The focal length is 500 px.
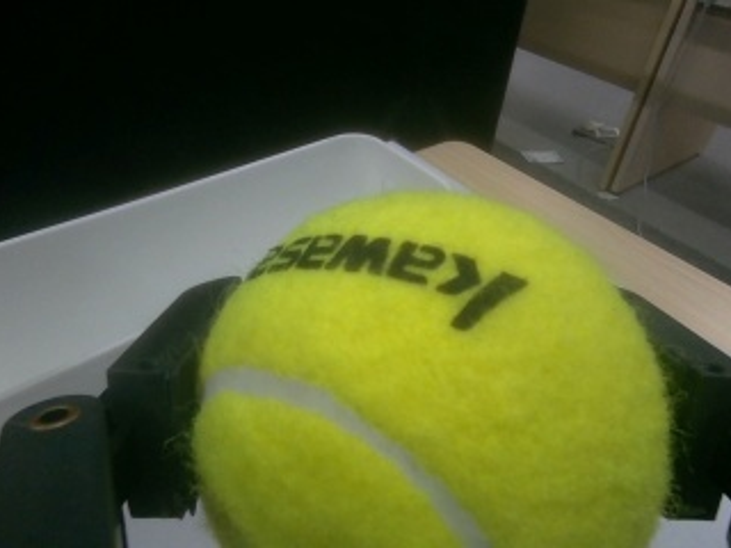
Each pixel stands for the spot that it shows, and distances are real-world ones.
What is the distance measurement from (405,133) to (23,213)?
1049mm

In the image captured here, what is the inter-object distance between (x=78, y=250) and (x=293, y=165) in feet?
0.42

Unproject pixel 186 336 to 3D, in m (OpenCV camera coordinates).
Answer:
(-0.027, 0.010, 0.075)

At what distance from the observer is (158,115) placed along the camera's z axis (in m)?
1.12

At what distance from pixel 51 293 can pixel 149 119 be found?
996mm

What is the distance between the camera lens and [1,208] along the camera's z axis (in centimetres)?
106.6

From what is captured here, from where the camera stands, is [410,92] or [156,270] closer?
[156,270]

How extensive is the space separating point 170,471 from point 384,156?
0.27 meters

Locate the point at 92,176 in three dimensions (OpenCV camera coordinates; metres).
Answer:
(-0.629, -0.224, 1.132)

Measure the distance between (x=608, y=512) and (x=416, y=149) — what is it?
1.59 m

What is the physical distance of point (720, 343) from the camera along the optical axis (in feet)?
1.16

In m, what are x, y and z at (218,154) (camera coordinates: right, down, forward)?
(-0.378, -0.308, 1.270)

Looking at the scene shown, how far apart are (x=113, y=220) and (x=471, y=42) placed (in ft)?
4.02

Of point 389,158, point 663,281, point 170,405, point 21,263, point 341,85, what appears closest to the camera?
point 170,405

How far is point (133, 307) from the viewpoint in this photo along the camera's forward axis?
0.928 ft

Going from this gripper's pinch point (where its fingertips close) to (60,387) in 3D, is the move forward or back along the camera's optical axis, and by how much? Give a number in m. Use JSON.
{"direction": "forward", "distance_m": 0.069}

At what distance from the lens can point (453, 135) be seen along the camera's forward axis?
148.3cm

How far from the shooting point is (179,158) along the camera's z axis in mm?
1216

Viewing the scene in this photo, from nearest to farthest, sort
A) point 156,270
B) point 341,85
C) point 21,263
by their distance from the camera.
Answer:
1. point 21,263
2. point 156,270
3. point 341,85

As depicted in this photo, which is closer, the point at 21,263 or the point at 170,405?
the point at 170,405

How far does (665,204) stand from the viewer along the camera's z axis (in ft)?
5.36

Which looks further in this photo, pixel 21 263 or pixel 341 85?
pixel 341 85

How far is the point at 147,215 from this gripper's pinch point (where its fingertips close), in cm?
20.0

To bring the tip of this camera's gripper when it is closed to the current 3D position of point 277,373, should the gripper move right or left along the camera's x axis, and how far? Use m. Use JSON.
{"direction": "left", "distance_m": 0.017}

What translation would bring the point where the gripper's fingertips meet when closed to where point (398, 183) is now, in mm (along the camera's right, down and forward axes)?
(13, -63, 200)

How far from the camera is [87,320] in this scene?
0.886ft

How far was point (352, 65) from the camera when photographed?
131.5cm
